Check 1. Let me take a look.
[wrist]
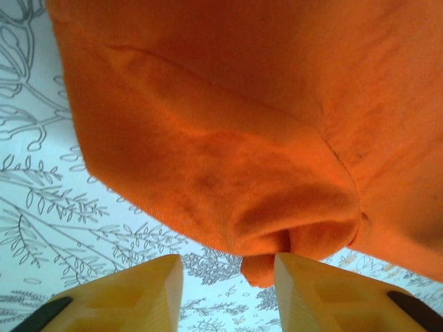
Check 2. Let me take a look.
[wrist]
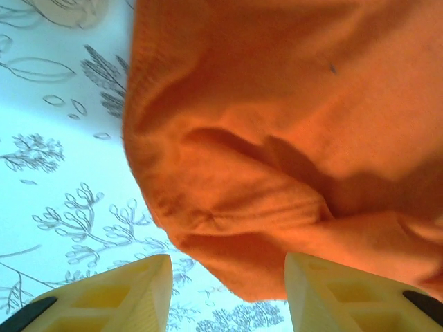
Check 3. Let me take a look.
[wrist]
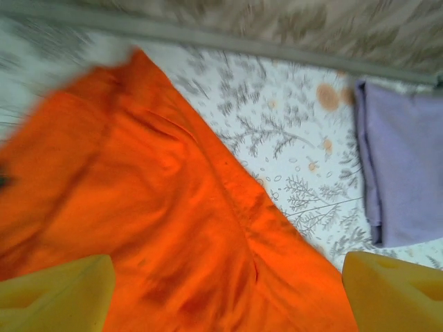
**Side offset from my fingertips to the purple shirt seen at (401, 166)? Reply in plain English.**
241 millimetres right, approximately.

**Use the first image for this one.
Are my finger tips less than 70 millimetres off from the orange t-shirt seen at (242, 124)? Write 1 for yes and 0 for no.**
1

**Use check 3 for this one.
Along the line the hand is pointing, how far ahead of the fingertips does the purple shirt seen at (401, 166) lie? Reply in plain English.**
Roughly 262 millimetres.

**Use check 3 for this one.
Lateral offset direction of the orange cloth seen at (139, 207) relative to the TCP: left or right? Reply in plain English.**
left

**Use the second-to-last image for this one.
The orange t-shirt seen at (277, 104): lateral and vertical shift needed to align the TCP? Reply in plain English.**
About 19 millimetres right and 47 millimetres up.

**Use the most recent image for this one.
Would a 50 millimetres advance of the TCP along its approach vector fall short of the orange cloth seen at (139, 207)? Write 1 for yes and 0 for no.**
1

